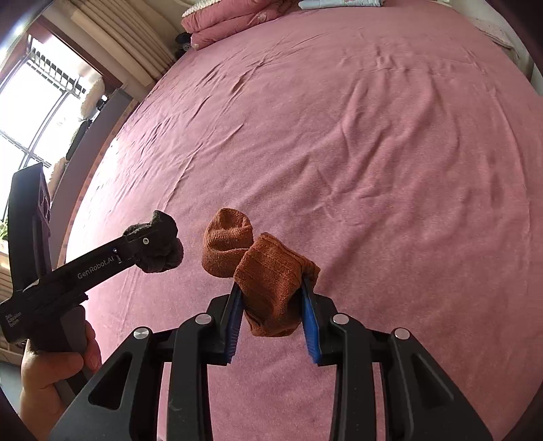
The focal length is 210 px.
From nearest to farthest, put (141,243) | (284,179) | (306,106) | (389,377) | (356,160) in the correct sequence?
(389,377), (141,243), (356,160), (284,179), (306,106)

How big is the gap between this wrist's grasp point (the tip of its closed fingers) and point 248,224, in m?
0.042

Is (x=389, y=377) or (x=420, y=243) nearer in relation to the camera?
(x=389, y=377)

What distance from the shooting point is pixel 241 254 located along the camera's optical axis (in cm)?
11.4

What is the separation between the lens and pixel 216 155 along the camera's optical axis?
365mm

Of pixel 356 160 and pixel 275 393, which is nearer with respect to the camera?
pixel 275 393

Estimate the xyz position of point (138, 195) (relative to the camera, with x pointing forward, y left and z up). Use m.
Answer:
(0.452, 0.338, 0.082)

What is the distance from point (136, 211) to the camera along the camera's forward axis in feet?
1.406

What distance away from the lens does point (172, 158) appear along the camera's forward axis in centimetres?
43.9

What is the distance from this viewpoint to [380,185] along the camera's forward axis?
22.5 centimetres

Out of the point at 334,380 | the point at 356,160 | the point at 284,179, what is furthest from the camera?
the point at 284,179

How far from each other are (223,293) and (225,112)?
0.384m

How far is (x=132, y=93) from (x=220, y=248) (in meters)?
1.932

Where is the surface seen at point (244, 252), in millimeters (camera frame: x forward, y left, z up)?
(112, 14, -13)

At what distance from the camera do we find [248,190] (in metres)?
0.303

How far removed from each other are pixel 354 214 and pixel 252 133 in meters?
0.235

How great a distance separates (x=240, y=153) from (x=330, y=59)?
328 mm

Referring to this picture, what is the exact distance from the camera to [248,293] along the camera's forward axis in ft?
0.345

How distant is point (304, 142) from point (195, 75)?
771 mm

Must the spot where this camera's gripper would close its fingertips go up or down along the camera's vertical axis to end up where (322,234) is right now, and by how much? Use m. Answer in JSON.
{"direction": "up", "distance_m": 0.029}

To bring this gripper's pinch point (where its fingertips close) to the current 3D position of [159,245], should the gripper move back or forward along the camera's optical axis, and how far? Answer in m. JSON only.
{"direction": "forward", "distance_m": 0.032}

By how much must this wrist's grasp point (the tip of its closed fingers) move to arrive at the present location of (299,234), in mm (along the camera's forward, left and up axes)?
(118, -34, 29)

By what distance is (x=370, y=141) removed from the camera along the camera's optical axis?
24.8cm

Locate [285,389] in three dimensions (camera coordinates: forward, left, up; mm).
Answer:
(185, -18, -185)

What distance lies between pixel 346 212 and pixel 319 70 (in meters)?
0.346

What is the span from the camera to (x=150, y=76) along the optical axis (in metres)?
1.215

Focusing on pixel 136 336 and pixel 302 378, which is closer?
pixel 136 336
